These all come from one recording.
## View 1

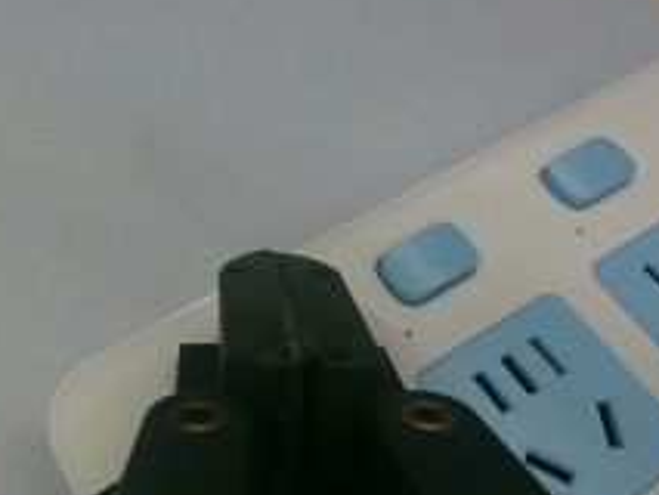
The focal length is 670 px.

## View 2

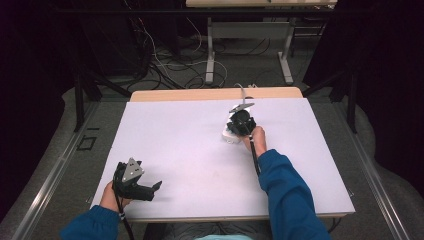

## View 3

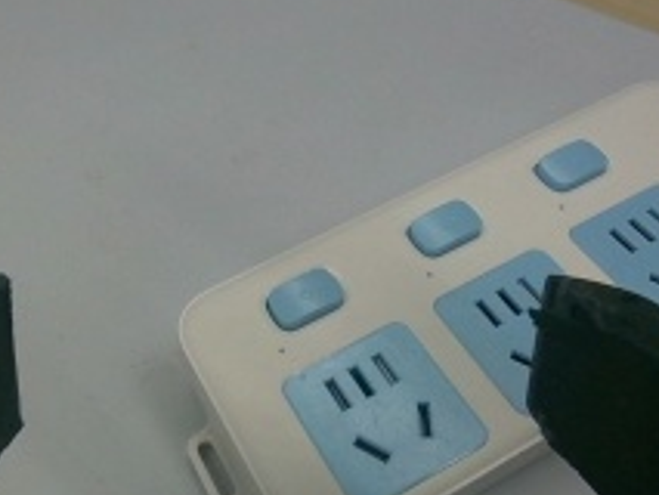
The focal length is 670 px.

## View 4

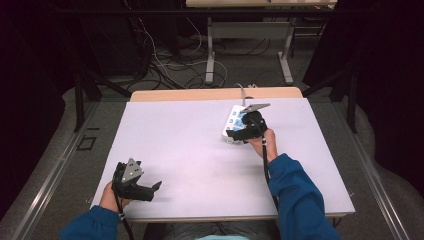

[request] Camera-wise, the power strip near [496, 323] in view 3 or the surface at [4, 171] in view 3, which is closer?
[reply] I'd say the power strip near [496, 323] in view 3.
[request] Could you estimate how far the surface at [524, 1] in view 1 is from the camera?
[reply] It's roughly 21.8cm from the lens.
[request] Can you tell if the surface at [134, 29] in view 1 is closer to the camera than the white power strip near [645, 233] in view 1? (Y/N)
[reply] N
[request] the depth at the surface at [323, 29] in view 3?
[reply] About 27.2cm from the camera.
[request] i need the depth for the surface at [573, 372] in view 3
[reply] I'd say 9.5cm.
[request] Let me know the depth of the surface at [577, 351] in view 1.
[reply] Around 12.3cm.
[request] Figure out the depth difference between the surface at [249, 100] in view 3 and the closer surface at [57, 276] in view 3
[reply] 4.9cm behind.
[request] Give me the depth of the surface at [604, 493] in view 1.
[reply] Approximately 11.1cm.
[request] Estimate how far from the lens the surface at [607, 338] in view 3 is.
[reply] Depth: 8.8cm.
